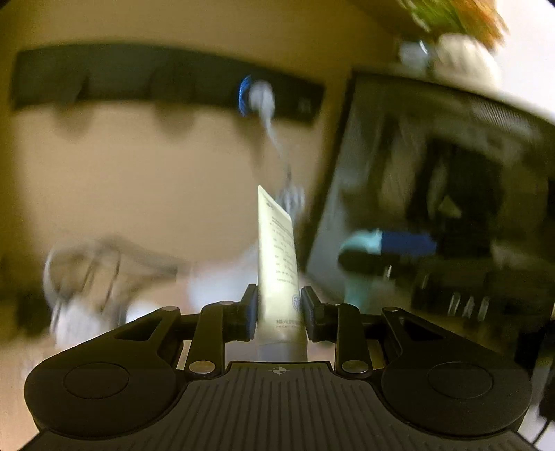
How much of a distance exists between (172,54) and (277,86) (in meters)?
0.173

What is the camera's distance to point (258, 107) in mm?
325

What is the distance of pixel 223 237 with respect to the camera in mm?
469

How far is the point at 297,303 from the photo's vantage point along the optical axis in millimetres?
134

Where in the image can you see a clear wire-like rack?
(97, 267)

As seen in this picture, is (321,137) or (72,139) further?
(321,137)

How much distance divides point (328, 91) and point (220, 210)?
0.299 m

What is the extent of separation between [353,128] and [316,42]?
18.0 cm

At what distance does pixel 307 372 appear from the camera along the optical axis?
0.060 metres

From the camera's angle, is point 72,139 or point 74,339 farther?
point 72,139

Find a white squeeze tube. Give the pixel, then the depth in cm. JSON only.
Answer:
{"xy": [279, 264], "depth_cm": 14.5}

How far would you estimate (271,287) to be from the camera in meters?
0.136

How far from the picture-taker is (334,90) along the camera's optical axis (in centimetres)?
43.9

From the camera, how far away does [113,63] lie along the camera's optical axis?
22.7 cm

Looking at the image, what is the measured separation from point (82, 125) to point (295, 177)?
0.387 metres

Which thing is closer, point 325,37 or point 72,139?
point 72,139

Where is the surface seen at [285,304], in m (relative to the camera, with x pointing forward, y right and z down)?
(0.131, 0.004, 0.039)

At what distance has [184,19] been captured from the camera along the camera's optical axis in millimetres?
250

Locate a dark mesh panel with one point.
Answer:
(434,173)

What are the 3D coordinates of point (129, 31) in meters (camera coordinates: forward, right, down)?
(0.216, -0.192, -0.258)
